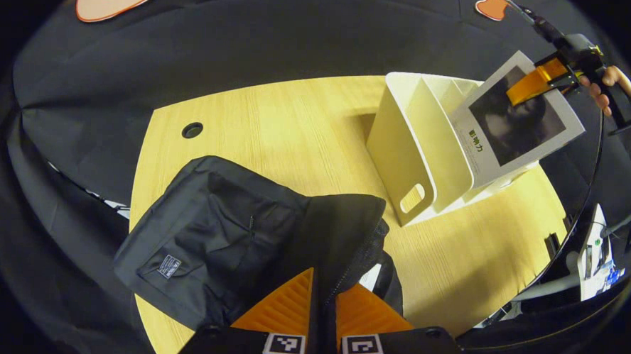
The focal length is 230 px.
Q: How far is point x=275, y=224 to point x=216, y=113, in centimetres? Answer in JSON.
A: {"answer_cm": 38.8}
Q: How far is point x=422, y=230 to point x=192, y=144, in centimetres? Answer in JSON.
A: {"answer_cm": 54.4}
Q: How far is point x=396, y=122 to point x=239, y=235, in centimetres? Answer in JSON.
A: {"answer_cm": 32.0}
Q: Under 80 centimeters from the camera, point x=396, y=122? Answer in JSON.
A: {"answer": true}
Q: which is nearer, point x=320, y=268 or point x=216, y=113
Answer in JSON.
A: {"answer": "point x=320, y=268"}
Q: Point x=192, y=144 or point x=239, y=235, which one's closer? Answer in JSON.
A: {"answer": "point x=239, y=235"}
Q: please estimate depth for point x=275, y=224
Report lengths in centimetres. Answer in JSON.
A: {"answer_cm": 34.3}
